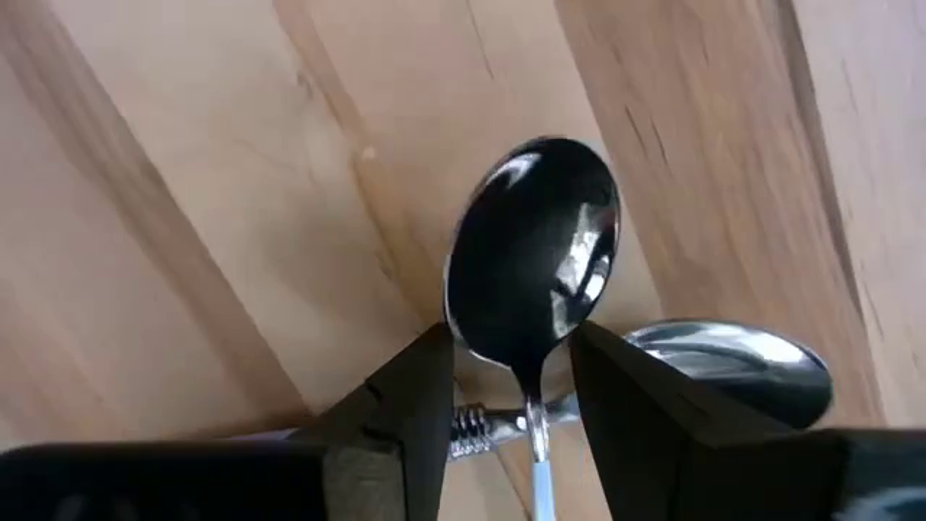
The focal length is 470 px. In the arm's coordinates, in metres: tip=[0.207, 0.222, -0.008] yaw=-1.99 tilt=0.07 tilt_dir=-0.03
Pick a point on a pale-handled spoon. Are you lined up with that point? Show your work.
Pale-handled spoon: pixel (533, 277)
Spot straight below the gripper: (517, 342)
Gap right in the picture ~ 0.002 m
Gap up in the picture ~ 0.018 m
Picture right, in the arm's axes = (cos(yaw), sin(yaw)) = (cos(-1.99), sin(-1.99)) = (-0.407, -0.913)
Picture up, in the arm's axes = (-sin(yaw), cos(yaw)) = (0.913, -0.407)
Move = gap right * picture right + gap up * picture up = 0.002 * (-0.407, -0.913) + 0.018 * (0.913, -0.407) = (0.016, -0.009) m
Target = tip + move = (0.207, 0.222) + (0.016, -0.009) = (0.223, 0.213) m
Length of the move = sqrt(0.016**2 + (-0.009)**2) = 0.018 m
Lined up (within 0.02 m)? 0.018 < 0.02, so yes
